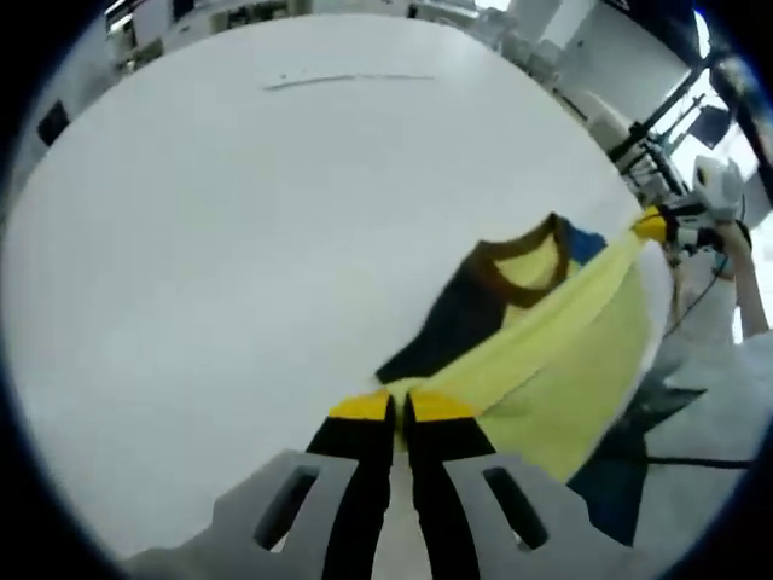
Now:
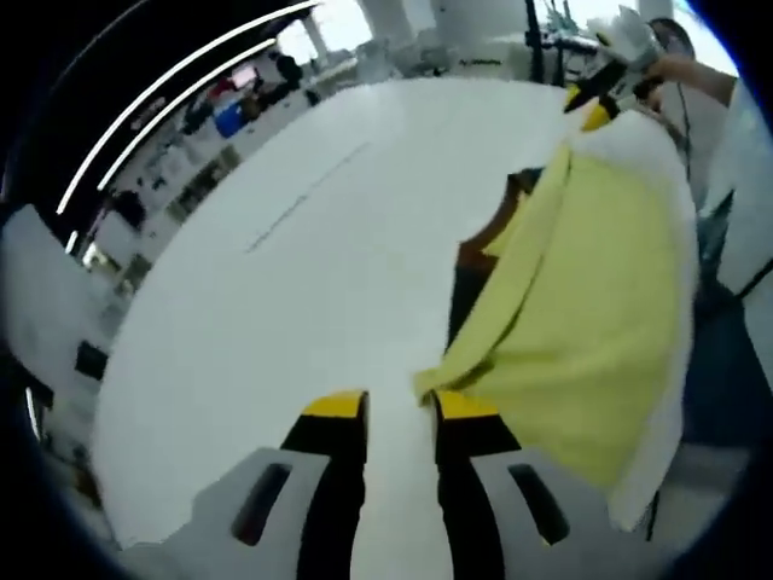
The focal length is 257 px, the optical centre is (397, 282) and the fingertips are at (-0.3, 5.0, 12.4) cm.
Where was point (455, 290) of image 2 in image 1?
[449, 285]
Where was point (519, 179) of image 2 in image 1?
[557, 222]
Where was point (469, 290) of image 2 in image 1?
[463, 297]
